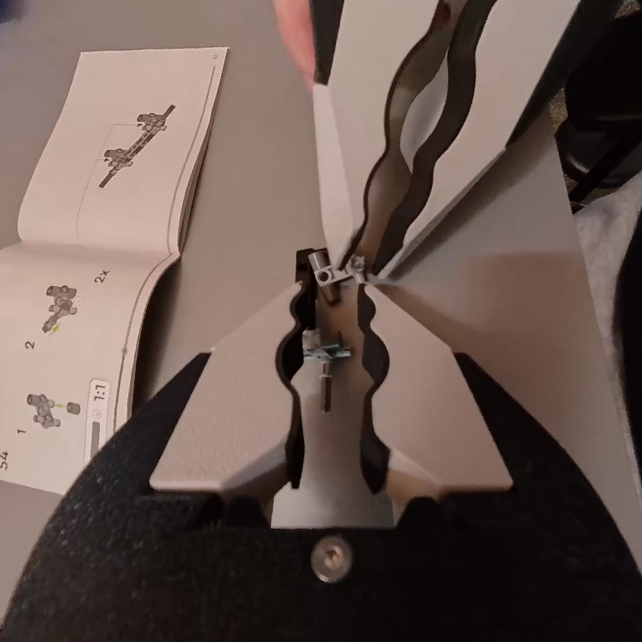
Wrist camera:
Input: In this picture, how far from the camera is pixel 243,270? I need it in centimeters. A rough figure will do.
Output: 18 centimeters or so.
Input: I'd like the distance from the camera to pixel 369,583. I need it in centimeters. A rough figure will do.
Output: 5 centimeters or so.
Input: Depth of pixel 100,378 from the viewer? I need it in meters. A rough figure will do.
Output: 0.17 meters or so.
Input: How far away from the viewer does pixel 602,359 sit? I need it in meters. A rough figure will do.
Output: 0.14 meters.
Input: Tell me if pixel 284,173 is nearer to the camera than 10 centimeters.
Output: no
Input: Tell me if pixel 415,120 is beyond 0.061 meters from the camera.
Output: yes
